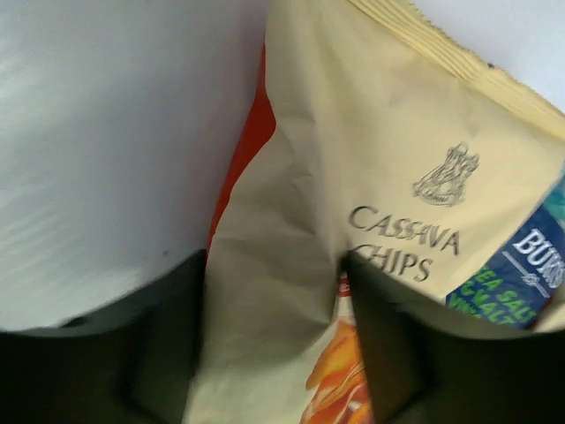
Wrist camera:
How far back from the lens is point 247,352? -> It's 11.4 cm away.
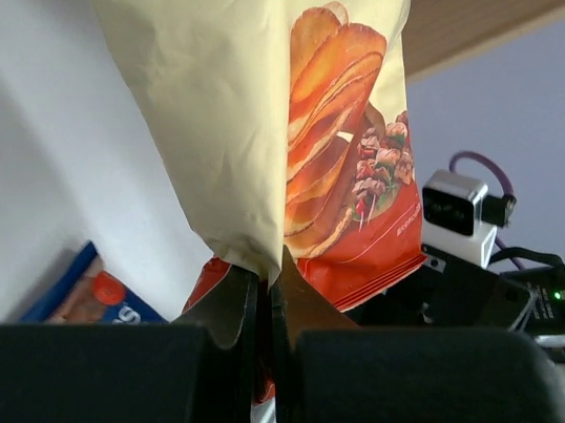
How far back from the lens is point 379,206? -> It's 19.1 cm away.
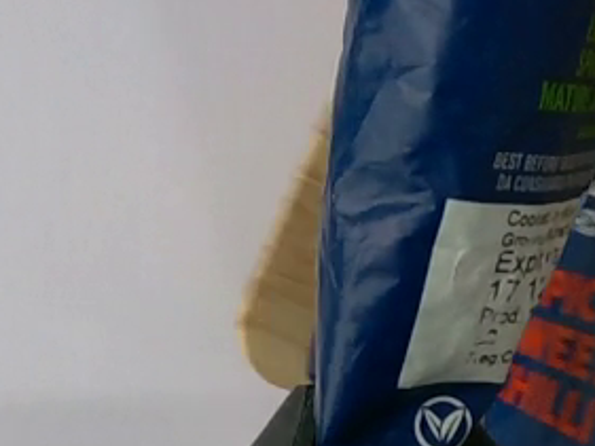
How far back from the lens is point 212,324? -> It's 71.5 cm away.
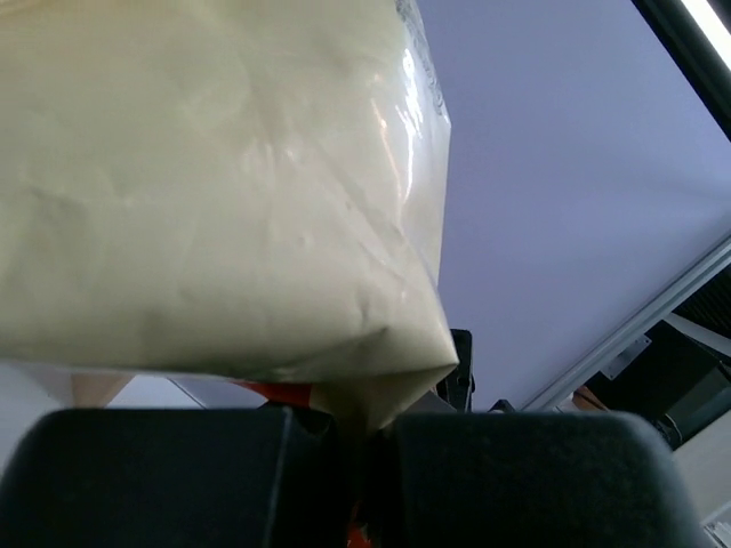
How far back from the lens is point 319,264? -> It's 7.1 cm away.
